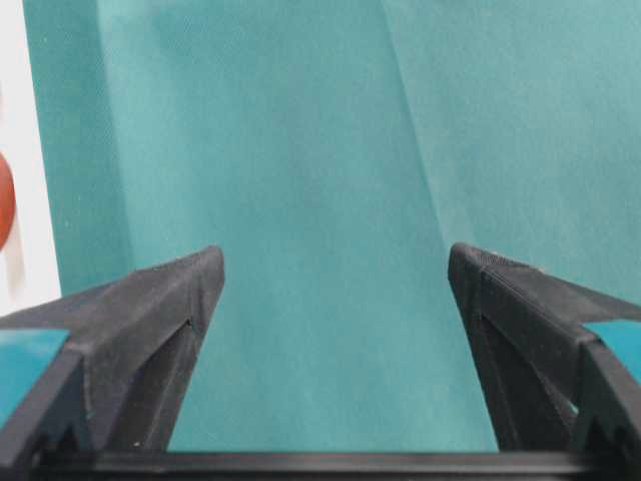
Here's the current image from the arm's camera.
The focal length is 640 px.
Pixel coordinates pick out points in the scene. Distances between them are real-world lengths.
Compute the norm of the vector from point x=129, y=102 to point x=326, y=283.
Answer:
approximately 0.111 m
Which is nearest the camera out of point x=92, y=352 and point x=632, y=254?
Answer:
point x=92, y=352
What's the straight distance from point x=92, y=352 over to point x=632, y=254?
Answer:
approximately 0.206 m
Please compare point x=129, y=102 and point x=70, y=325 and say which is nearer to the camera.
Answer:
point x=70, y=325
